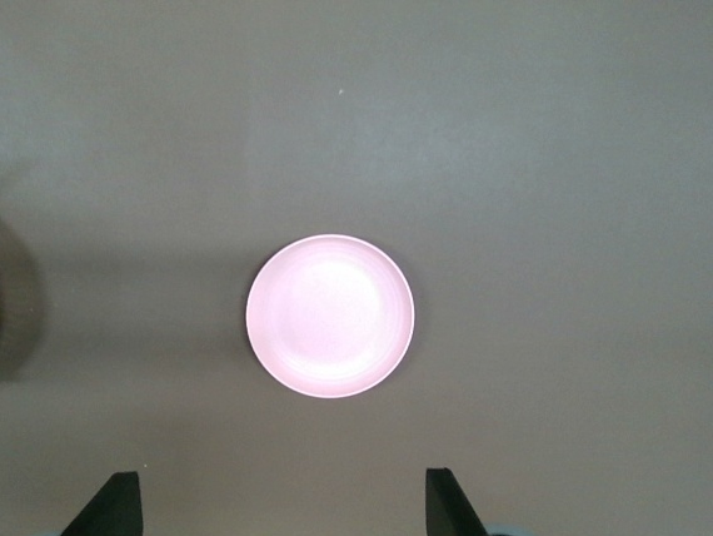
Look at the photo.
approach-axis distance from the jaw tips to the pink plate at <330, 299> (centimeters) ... 42.2
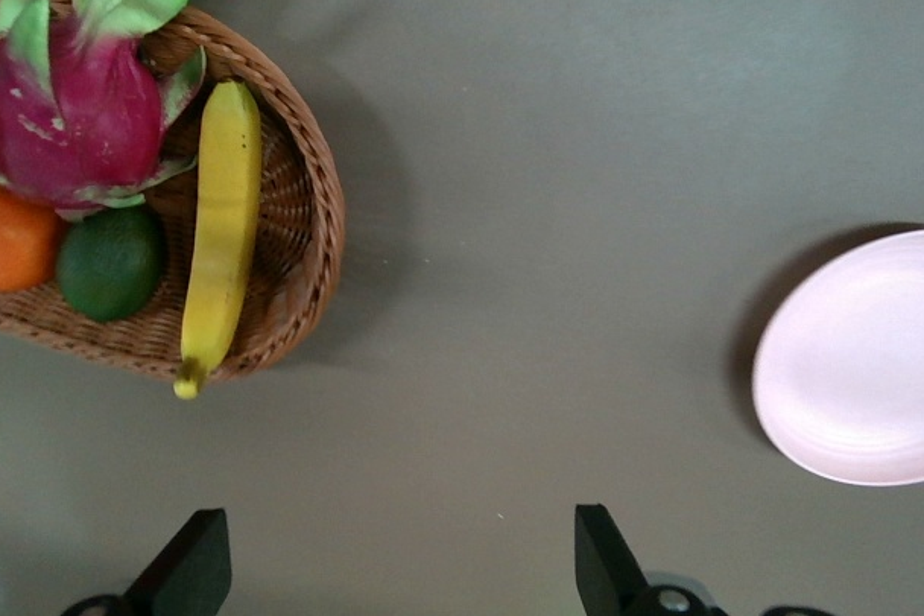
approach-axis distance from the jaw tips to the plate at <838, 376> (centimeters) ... 25.6
